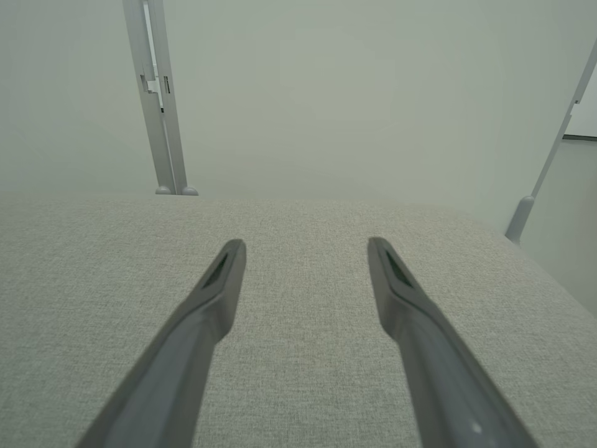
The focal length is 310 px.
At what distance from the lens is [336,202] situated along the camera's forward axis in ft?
1.544

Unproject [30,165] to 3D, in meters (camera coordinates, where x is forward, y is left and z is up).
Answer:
(0.747, 0.678, 0.149)

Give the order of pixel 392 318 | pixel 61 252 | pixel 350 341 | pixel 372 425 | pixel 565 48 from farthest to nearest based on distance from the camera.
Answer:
pixel 565 48
pixel 61 252
pixel 350 341
pixel 372 425
pixel 392 318

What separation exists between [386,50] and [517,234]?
0.666 metres

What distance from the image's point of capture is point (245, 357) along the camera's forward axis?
22.1 cm

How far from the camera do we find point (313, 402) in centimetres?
19.8

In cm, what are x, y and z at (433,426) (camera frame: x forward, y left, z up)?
(6.0, -2.6, -4.0)

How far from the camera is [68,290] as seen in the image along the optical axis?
0.858ft

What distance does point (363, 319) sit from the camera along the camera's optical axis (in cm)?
25.9

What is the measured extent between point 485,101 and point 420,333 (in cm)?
85.3

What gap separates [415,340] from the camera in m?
0.072

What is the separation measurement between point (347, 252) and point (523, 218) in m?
0.817

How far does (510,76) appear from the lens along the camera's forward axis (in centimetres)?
71.3

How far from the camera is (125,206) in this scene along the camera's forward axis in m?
0.411

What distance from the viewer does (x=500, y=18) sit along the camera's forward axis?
0.649 m

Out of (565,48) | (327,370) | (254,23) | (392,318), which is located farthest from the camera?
(565,48)

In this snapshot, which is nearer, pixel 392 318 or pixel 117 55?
pixel 392 318

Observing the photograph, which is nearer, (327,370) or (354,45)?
(327,370)

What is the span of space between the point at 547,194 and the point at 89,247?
2.514 m

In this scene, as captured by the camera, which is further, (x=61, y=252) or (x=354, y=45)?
(x=354, y=45)

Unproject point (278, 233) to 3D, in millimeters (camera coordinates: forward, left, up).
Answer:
(368, 23, -11)

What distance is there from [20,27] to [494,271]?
0.957 meters

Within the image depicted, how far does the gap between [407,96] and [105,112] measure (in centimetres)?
70.4
